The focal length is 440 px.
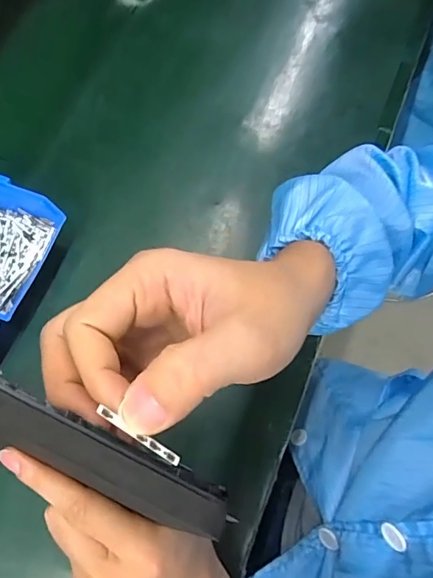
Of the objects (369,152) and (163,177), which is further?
(163,177)

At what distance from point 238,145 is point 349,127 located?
0.388ft

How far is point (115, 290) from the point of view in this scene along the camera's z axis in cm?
18.2

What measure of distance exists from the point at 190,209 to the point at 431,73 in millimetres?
565

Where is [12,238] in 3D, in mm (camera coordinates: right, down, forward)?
(-214, -54, 424)

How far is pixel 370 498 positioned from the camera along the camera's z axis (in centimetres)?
39.4

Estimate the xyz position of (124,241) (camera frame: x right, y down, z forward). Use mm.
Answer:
(-101, -50, 448)

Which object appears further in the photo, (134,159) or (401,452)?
(134,159)

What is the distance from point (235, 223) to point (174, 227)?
6.5 cm

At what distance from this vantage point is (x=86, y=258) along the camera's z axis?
0.451 metres

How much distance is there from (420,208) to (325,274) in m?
0.147

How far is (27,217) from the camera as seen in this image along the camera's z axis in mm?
428

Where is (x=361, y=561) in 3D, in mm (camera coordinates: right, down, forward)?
(107, 216, 384)

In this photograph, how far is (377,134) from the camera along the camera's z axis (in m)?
0.524

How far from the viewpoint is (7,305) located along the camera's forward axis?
0.401 m

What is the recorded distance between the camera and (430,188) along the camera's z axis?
1.141 feet

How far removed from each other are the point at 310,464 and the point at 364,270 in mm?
290

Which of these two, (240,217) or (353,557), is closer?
(353,557)

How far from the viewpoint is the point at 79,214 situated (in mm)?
454

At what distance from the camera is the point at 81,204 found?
1.502 ft

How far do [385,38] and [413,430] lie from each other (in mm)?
510
